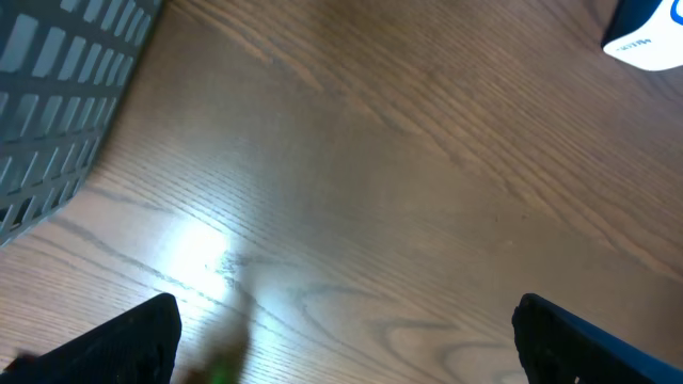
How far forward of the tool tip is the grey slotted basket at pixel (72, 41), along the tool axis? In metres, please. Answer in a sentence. Counting only the direction the gripper points, the grey slotted basket is ahead of the jaw tips by 0.137 m.
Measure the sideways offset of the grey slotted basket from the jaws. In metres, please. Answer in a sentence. The TCP must translate sideways to align with the grey slotted basket, by 0.151 m to the left.
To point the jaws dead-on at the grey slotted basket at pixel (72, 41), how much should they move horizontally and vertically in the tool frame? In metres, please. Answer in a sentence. The alignment correction needed for the grey slotted basket at pixel (72, 41) in the tool frame is 0.151 m to the left and 0.064 m up.
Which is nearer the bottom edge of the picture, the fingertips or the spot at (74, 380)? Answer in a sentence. The spot at (74, 380) is nearer the bottom of the picture than the fingertips.
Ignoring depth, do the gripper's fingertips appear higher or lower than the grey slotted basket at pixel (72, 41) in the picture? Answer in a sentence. The gripper's fingertips are lower in the picture.
